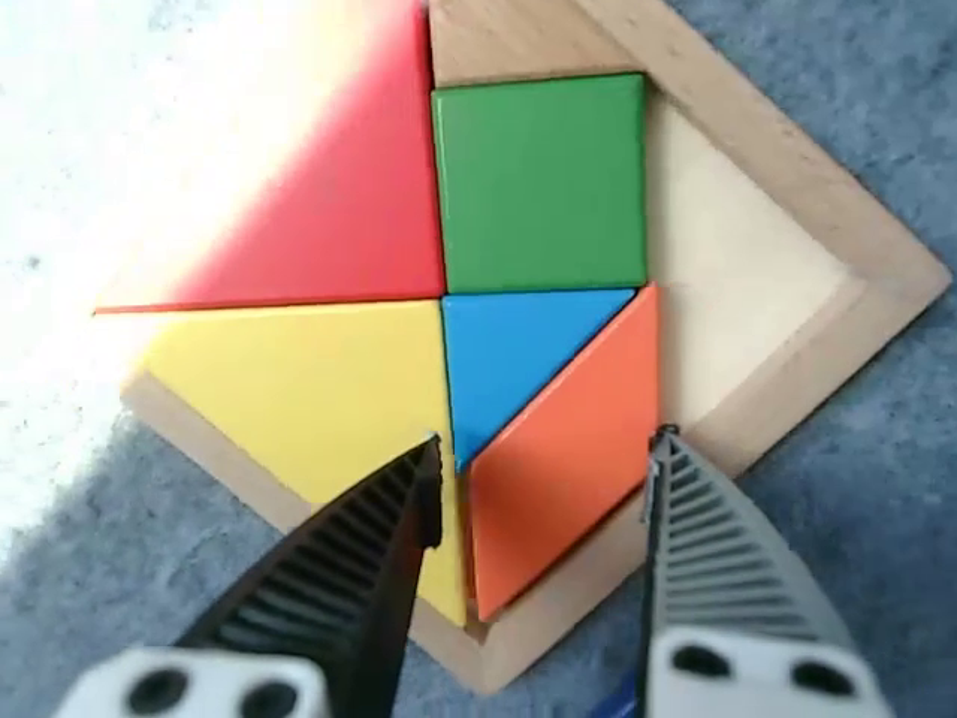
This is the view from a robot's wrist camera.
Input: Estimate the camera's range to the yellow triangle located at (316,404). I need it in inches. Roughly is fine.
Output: 5
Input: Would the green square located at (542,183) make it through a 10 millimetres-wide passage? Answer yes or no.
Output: no
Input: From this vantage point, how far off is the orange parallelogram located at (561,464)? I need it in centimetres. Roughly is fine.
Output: 13
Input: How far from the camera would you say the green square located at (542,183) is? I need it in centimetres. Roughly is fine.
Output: 12
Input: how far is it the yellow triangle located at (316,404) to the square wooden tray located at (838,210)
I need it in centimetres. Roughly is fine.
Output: 10
